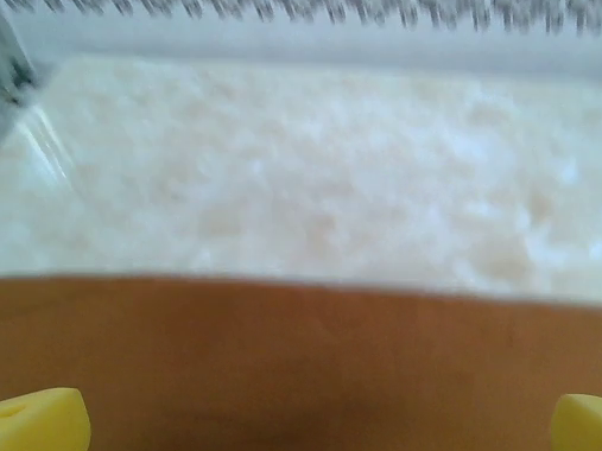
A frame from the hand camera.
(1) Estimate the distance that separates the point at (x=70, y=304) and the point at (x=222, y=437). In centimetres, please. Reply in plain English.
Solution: A straight line from the point at (x=70, y=304) to the point at (x=222, y=437) would be 11.0 centimetres long.
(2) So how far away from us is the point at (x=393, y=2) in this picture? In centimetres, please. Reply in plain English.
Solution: From where the picture was taken, the point at (x=393, y=2) is about 37.9 centimetres away.
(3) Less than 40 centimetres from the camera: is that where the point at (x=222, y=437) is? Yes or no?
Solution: yes
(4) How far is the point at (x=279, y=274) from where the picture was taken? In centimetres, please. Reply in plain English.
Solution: Measured from the camera, the point at (x=279, y=274) is 26.9 centimetres away.
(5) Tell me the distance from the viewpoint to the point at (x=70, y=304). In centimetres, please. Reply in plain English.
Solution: The z-distance from the camera to the point at (x=70, y=304) is 24.5 centimetres.
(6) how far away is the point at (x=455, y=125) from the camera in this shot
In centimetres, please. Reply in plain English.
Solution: The camera sees the point at (x=455, y=125) at a depth of 35.9 centimetres.
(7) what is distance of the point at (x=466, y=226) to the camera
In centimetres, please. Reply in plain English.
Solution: The range from the camera to the point at (x=466, y=226) is 29.2 centimetres.
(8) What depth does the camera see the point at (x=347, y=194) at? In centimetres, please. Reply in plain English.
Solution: The estimated depth of the point at (x=347, y=194) from the camera is 31.2 centimetres.
